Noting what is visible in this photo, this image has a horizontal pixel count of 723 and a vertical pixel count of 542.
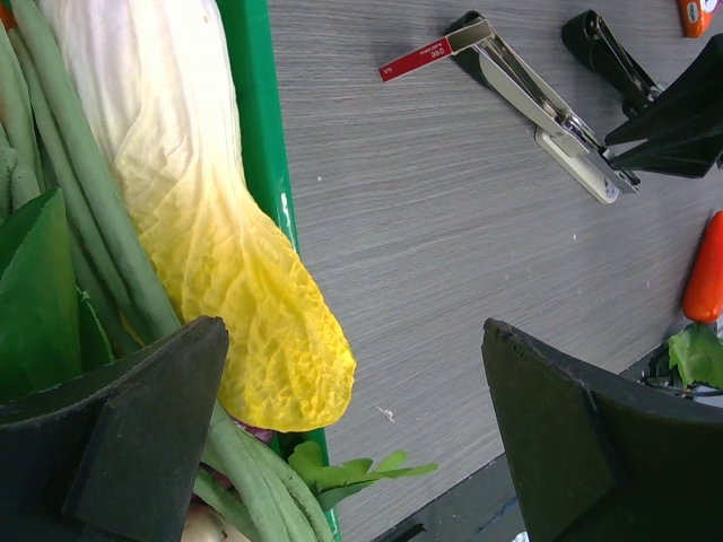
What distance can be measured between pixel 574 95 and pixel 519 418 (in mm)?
430

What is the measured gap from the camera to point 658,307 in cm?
59.4

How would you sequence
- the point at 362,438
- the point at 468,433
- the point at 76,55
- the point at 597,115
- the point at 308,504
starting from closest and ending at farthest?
1. the point at 76,55
2. the point at 308,504
3. the point at 362,438
4. the point at 468,433
5. the point at 597,115

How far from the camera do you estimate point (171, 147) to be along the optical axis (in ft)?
0.562

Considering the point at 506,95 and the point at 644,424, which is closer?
the point at 644,424

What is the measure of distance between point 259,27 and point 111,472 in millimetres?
195

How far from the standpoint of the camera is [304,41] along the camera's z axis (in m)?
0.282

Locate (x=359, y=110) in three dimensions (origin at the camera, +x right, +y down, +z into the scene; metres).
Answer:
(-0.002, -0.114, 0.309)

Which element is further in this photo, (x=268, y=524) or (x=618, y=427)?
(x=268, y=524)

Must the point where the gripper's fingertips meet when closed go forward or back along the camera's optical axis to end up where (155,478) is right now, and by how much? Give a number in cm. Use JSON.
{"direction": "back", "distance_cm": 5.2}

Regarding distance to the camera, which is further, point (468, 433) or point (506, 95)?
point (468, 433)

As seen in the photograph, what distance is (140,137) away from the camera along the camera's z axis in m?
0.167

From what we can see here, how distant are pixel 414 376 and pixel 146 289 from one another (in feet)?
0.817

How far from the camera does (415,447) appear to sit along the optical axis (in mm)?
370

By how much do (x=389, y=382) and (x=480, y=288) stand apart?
0.120 metres

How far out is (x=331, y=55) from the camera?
0.293 meters

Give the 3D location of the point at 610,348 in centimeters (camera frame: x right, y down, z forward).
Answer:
(30.1, 9.1, 53.4)

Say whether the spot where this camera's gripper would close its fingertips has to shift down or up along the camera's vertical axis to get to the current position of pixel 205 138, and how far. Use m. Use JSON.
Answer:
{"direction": "up", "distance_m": 0.073}

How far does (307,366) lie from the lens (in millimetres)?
178

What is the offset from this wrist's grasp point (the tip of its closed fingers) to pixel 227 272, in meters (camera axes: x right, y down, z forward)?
(-0.048, -0.018, 0.020)

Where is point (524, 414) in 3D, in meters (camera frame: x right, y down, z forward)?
(0.041, 0.036, 0.112)

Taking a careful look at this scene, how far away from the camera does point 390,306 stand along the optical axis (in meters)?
0.341

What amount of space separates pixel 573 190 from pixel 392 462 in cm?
35.0

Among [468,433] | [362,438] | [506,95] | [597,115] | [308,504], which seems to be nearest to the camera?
[308,504]

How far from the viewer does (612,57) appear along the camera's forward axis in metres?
0.428

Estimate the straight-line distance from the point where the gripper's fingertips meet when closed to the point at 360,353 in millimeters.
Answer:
185

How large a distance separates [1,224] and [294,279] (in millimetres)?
105
